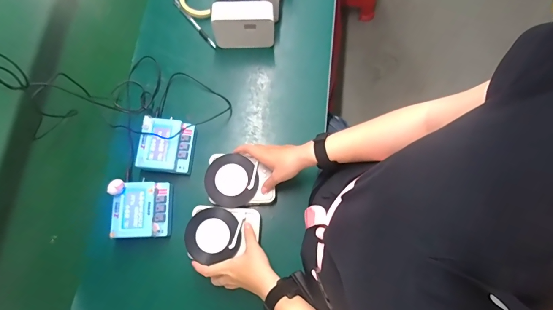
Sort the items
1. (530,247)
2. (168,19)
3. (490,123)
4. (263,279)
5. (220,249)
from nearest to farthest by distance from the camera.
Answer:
1. (530,247)
2. (490,123)
3. (263,279)
4. (220,249)
5. (168,19)

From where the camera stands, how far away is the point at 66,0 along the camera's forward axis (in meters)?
0.779

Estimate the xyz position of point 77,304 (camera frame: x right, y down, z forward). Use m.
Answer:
(-0.367, 0.275, 0.568)

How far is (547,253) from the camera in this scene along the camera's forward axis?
6.06 inches

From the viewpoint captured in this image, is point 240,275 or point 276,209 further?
point 276,209

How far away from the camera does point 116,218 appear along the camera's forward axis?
57.1cm

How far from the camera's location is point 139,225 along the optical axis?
0.572 m

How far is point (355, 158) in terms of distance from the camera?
0.478 meters

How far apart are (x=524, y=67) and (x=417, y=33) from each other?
1.628 m

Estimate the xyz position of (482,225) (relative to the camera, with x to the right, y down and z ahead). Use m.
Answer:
(0.126, 0.043, 0.189)

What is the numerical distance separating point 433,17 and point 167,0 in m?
1.424

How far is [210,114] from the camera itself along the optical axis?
0.661m

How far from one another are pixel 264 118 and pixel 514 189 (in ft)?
1.709

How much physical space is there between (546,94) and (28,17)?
1002 mm

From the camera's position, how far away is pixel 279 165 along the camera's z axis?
54.4 cm

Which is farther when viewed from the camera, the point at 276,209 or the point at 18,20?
the point at 18,20

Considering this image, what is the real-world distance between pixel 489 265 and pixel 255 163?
1.481 feet

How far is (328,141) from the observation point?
0.490m

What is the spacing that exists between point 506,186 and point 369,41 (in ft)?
5.514

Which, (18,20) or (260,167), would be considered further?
(18,20)

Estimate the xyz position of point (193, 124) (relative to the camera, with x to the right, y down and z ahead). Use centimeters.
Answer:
(-17.0, -6.2, 62.9)

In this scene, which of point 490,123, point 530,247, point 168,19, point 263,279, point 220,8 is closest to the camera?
point 530,247

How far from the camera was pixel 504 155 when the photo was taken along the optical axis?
0.661ft
